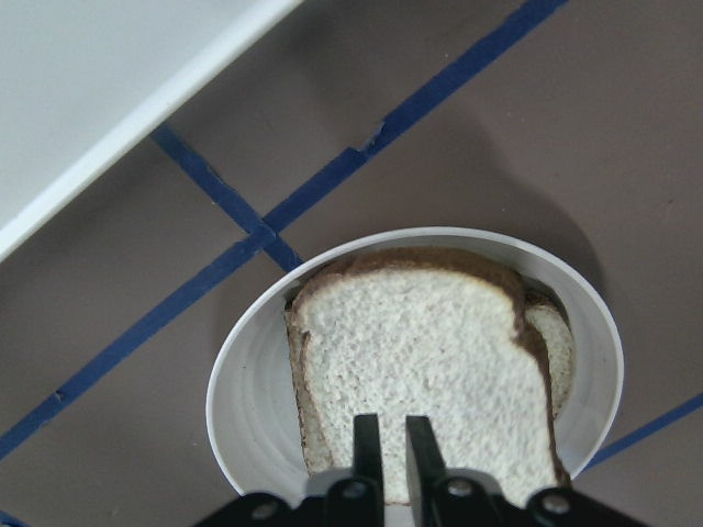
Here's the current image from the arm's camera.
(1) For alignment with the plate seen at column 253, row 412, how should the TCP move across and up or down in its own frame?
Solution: left 6.1 cm / down 2.5 cm
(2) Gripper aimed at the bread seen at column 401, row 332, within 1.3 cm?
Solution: no
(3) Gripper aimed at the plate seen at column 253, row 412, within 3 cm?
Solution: no
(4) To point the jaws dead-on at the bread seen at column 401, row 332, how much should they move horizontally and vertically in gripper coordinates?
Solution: right 0.7 cm / up 2.5 cm
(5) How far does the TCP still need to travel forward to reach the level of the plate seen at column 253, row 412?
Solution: around 8.8 cm
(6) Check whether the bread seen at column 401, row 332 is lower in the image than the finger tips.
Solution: no
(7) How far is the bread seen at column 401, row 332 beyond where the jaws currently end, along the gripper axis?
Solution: around 4.9 cm
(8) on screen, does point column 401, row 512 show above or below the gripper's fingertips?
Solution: below
